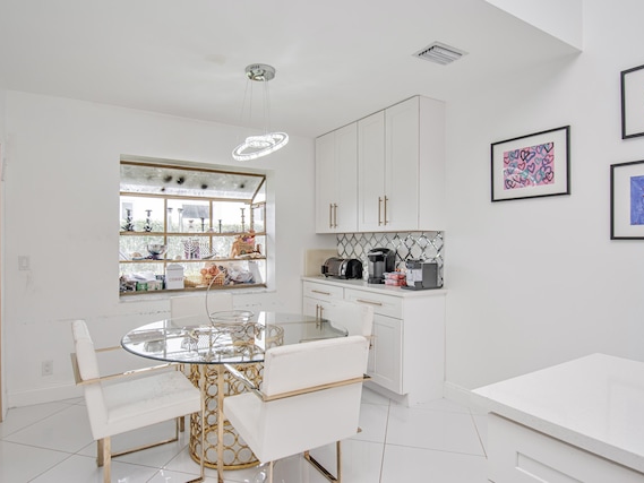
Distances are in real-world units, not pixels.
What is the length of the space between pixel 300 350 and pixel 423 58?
197 centimetres

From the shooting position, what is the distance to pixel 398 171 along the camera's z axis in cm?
331

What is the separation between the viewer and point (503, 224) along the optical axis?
113 inches

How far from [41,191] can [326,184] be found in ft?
8.50

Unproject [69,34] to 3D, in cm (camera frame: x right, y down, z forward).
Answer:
(-142, -117, 213)

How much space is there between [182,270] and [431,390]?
2.51 metres

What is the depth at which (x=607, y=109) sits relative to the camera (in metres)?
2.31

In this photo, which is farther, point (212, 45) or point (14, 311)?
point (14, 311)

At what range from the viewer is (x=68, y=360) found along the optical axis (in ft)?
10.1

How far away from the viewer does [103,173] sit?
10.7 feet

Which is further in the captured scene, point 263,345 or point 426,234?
point 426,234

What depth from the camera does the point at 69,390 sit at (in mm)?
3101

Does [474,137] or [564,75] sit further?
[474,137]

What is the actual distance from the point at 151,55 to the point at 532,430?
2680 mm

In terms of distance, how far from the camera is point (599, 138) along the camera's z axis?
234 centimetres

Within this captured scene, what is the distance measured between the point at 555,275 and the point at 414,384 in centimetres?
131

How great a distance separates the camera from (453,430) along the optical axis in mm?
2706

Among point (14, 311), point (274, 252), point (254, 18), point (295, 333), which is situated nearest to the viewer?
point (254, 18)

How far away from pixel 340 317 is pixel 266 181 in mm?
2052

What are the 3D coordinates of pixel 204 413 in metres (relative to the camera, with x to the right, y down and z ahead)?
(-0.66, 0.96, 2.15)

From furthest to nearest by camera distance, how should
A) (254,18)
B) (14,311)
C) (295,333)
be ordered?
1. (14,311)
2. (295,333)
3. (254,18)

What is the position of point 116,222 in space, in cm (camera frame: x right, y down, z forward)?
(-181, -17, 333)

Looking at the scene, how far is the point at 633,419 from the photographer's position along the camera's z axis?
99 cm
